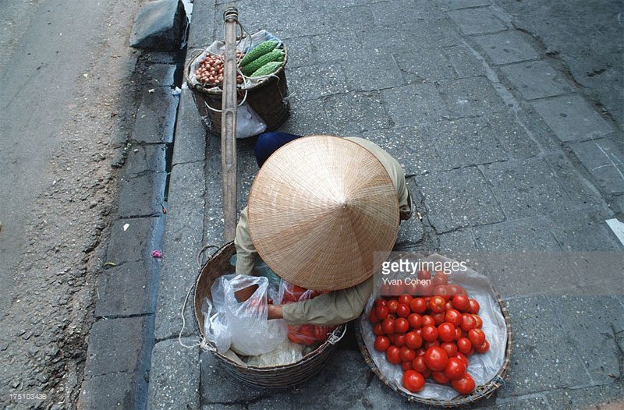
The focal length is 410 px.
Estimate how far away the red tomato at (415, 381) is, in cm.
210.9
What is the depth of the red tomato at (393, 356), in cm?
222.3
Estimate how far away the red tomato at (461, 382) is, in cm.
207.6
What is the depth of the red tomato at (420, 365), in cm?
214.5
